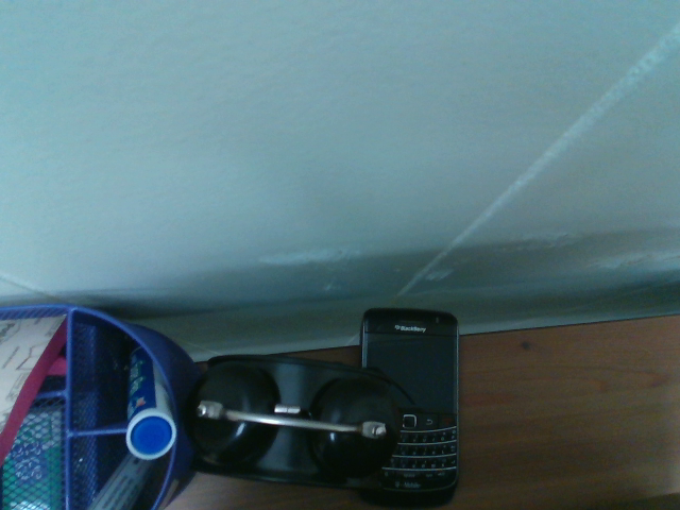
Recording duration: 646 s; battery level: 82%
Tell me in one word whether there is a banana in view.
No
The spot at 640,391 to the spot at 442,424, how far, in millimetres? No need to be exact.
128
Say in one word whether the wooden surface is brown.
Yes
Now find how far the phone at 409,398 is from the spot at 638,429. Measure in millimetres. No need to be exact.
144
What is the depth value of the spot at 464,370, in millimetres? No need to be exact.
396
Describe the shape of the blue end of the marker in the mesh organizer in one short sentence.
The blue end of the marker is round.
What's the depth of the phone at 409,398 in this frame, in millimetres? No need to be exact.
379
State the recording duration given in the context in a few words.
646 s
